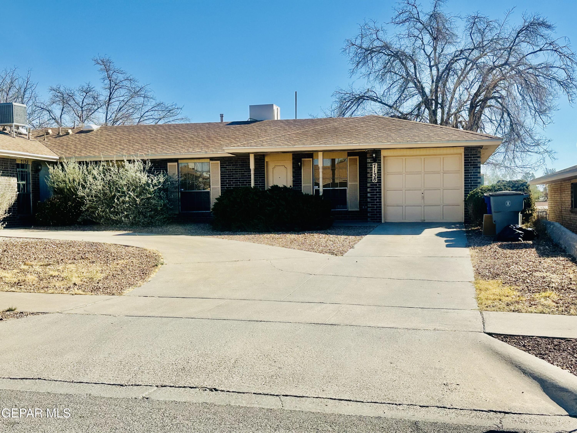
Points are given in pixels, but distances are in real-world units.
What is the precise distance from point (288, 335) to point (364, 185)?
13.1 metres

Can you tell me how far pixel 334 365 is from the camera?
15.4 feet

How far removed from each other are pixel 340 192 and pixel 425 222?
3335 millimetres

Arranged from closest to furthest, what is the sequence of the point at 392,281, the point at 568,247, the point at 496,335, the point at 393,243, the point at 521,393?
the point at 521,393 → the point at 496,335 → the point at 392,281 → the point at 568,247 → the point at 393,243

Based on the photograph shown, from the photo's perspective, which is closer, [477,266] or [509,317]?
[509,317]

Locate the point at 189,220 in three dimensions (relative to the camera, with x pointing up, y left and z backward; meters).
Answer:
(-0.16, 3.73, -19.16)

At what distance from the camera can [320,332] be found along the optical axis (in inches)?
225

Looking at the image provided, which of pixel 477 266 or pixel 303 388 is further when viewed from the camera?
pixel 477 266

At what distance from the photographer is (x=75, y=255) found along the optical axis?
34.5 feet

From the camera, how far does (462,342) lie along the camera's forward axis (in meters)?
5.27

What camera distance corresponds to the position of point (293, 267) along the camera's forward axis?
9633 millimetres

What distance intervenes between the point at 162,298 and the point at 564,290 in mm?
5865

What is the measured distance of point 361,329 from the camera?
19.1 ft

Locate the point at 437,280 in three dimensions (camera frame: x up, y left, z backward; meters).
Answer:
(-1.06, -2.47, -8.40)

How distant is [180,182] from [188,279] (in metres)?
11.1

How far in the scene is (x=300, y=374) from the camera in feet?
14.8

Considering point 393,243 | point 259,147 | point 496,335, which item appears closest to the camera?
point 496,335

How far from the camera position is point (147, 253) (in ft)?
36.3

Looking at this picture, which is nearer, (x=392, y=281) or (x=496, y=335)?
(x=496, y=335)

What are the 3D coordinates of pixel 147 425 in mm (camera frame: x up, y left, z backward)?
(-1492, 1009, -3629)

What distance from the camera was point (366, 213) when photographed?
59.9 feet

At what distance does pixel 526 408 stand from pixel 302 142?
13818 mm

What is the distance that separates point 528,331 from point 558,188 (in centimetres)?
1517
